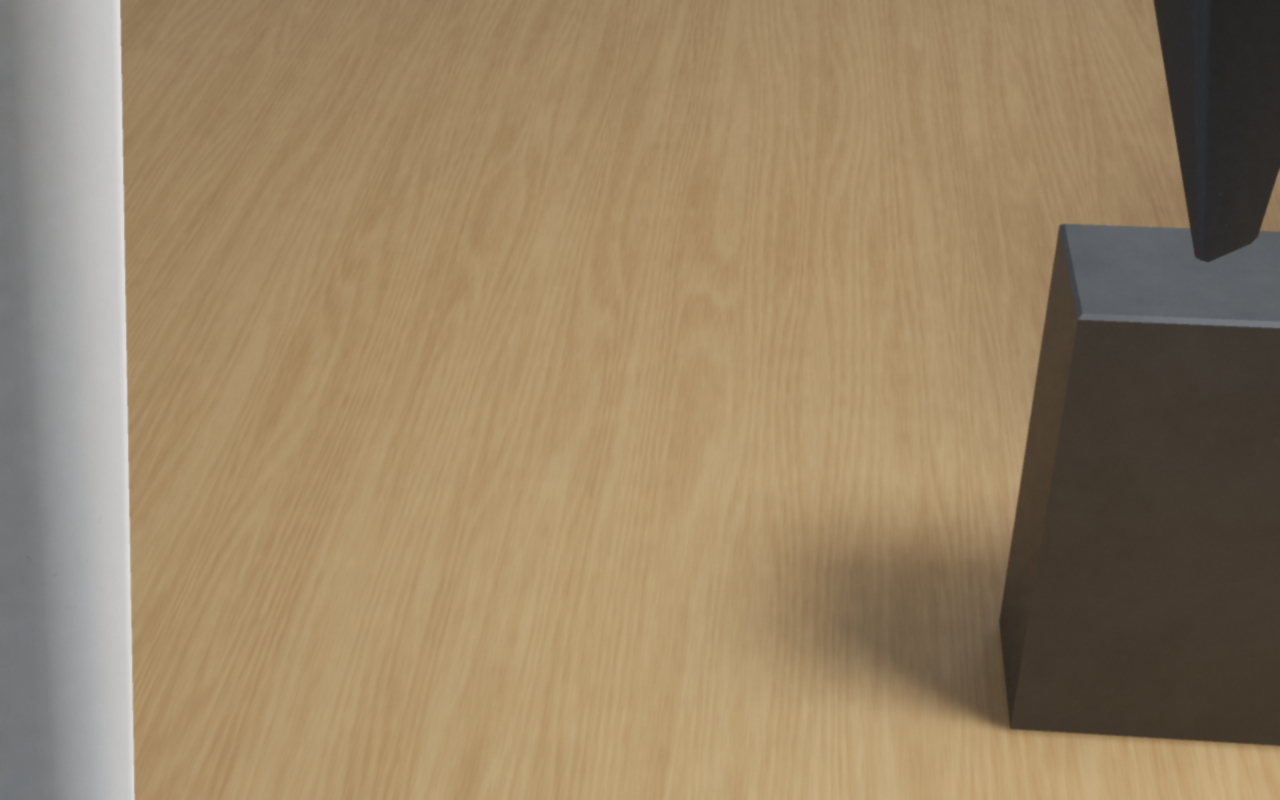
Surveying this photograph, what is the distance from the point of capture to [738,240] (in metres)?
2.613

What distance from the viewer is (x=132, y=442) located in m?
2.222

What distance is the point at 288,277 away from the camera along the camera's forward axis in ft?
8.348

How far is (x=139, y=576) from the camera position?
6.601ft

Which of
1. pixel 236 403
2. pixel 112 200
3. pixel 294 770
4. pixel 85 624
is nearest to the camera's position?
pixel 112 200

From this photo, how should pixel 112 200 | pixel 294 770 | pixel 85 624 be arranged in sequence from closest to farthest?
pixel 112 200 < pixel 85 624 < pixel 294 770

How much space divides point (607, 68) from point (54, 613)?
2.911 meters

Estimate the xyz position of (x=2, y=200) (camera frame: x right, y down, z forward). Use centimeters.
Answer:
(-8.4, -2.6, 22.6)

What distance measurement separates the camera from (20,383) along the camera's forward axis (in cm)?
24.3

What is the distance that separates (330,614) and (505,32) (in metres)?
1.600

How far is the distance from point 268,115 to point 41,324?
2.834 metres

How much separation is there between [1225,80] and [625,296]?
216.2 cm

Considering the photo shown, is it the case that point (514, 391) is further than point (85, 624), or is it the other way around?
point (514, 391)

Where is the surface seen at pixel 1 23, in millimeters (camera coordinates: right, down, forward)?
(-80, -47, 213)

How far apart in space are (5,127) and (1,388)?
40mm

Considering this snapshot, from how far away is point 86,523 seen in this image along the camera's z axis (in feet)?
0.873

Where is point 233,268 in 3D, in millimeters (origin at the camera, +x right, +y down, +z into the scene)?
(-611, -198, 2567)

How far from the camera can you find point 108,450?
0.266 metres

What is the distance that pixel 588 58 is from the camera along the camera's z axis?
3145mm

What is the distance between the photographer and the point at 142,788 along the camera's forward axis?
175.0 centimetres

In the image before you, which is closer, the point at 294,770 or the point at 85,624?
the point at 85,624

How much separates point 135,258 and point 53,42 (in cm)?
247.9

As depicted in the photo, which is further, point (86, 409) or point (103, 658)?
point (103, 658)
